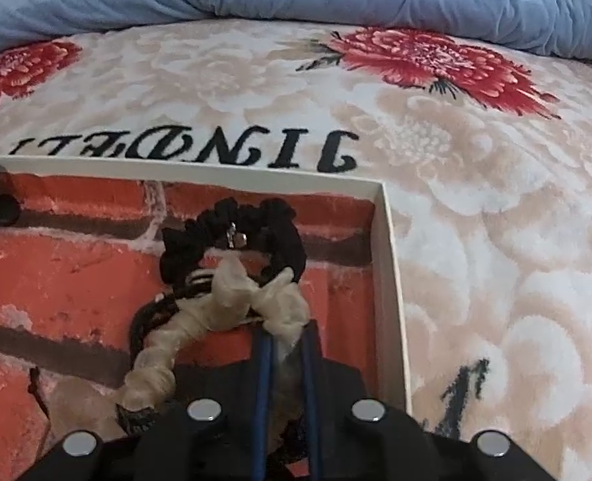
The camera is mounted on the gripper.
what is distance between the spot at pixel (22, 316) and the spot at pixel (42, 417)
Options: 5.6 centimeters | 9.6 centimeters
5.6 centimeters
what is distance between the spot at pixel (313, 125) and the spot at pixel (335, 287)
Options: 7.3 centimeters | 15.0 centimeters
15.0 centimeters
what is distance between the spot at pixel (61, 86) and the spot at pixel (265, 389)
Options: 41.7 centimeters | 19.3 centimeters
41.7 centimeters
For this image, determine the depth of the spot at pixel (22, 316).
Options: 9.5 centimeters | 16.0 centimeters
16.0 centimeters
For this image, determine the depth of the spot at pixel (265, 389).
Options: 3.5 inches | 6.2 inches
3.5 inches
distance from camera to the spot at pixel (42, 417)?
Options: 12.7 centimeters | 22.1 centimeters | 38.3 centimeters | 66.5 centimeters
12.7 centimeters
